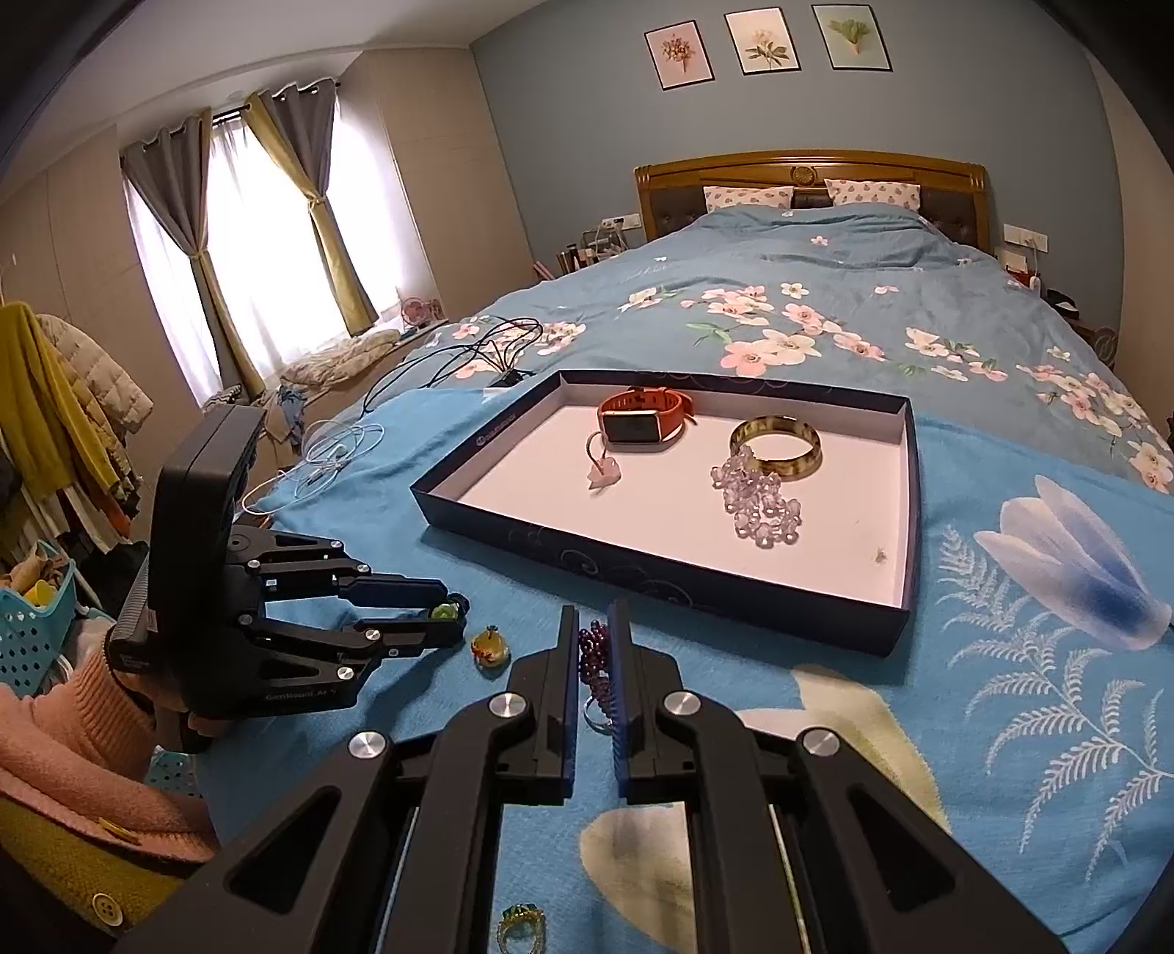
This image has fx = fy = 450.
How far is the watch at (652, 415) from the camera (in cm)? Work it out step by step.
True size ≈ 7.0 cm
Opposite edges: (598, 415), (691, 415)
Size in pixels = 691 - 598 = 93 px
Depth = focal length × true size / size in pixels = 450 × 7.0 / 93 = 33.9 cm
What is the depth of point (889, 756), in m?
0.12
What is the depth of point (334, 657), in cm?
16.4
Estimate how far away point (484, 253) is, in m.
2.43
